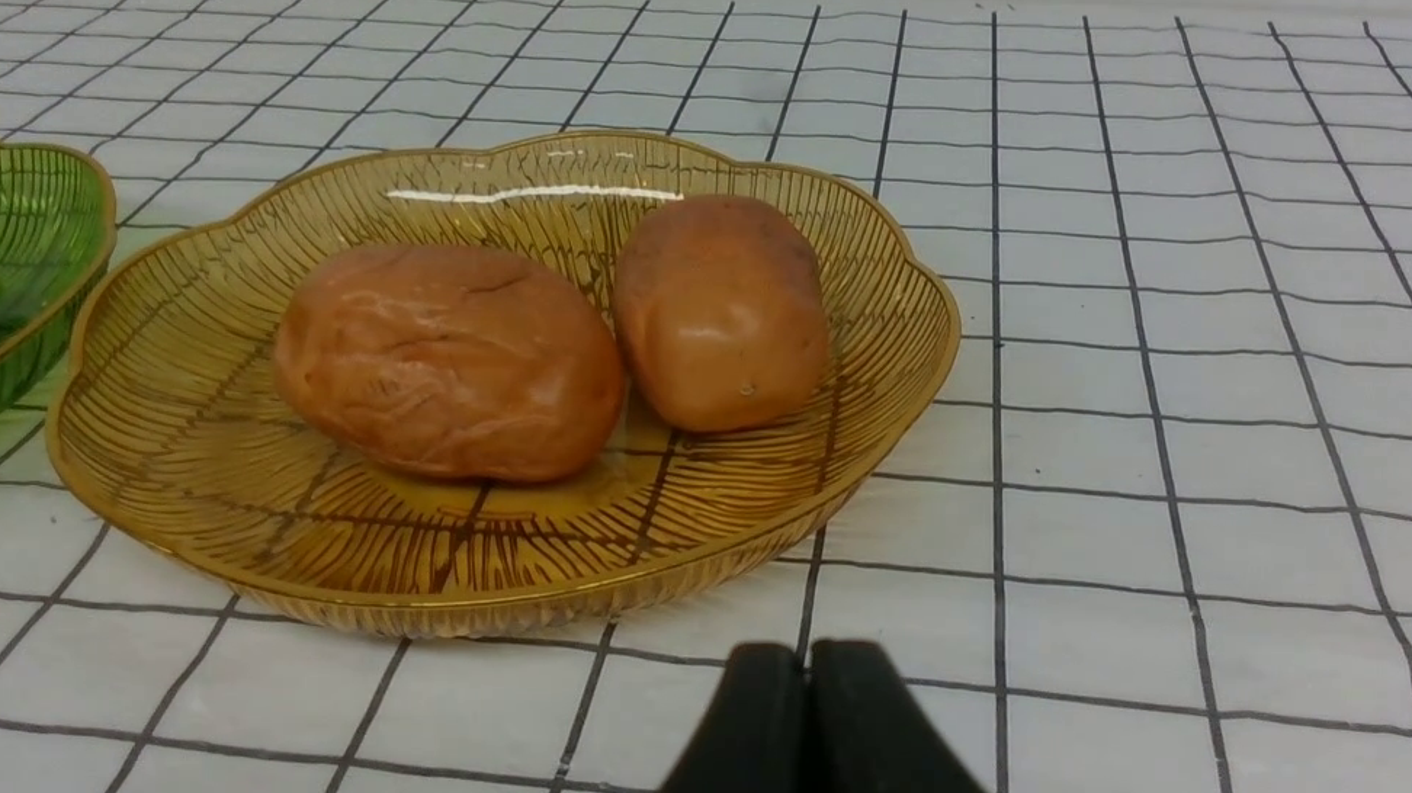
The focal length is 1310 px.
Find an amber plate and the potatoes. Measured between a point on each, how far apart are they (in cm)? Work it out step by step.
Amber plate: at (185, 462), depth ≈ 37.4 cm
Potatoes: at (448, 362), depth ≈ 33.5 cm
Gap in the image plane ≈ 8.8 cm
Depth gap = 37.4 − 33.5 = 3.9 cm
Total distance = √(gap in the image plane² + depth gap²) = √(8.8² + 3.9²) = 9.6 cm
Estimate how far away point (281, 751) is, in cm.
29.9
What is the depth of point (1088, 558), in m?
0.351
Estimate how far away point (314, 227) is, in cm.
44.8
